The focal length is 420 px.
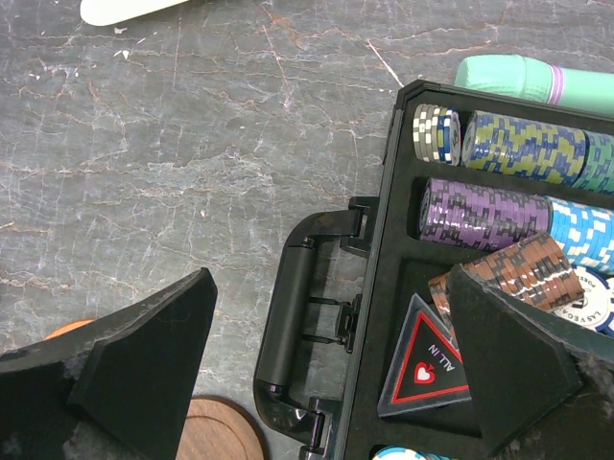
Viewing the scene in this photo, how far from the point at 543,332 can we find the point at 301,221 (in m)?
0.212

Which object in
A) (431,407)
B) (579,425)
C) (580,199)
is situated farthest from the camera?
(580,199)

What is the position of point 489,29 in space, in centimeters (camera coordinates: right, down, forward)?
(15.5, -17.1, 34.0)

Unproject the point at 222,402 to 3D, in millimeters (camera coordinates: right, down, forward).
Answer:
(-54, 111, 268)

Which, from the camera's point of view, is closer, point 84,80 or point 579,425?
point 579,425

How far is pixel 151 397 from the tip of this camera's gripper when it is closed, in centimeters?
7.0

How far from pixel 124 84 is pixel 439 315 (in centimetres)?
30.1

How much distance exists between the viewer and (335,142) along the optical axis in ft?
1.051

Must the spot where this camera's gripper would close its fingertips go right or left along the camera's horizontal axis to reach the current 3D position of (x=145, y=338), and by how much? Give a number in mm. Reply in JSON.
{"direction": "left", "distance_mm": 45}

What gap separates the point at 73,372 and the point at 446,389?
200mm

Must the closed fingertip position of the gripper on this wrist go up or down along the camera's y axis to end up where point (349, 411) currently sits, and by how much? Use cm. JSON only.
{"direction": "down", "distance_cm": 8.0}

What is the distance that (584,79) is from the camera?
0.283 metres

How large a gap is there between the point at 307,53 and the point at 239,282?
0.641 feet

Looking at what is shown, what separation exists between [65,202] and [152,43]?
149mm

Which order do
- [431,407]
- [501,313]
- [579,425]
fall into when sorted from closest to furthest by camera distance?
[579,425] → [501,313] → [431,407]

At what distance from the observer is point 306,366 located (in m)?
0.276

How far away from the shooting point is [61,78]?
35.1 cm

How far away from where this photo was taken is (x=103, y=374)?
0.263 feet

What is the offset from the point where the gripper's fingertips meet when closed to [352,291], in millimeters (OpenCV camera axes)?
(24, 26, 139)

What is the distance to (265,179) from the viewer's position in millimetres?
316

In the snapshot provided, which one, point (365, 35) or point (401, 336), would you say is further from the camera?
point (365, 35)

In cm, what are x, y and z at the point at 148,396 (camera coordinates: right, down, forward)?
(-3.7, 3.9, 9.9)

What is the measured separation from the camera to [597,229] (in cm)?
22.1

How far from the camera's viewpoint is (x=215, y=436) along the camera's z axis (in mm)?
263

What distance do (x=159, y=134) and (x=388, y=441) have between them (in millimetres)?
270

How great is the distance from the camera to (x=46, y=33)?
0.363 m

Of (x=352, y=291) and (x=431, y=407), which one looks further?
(x=352, y=291)
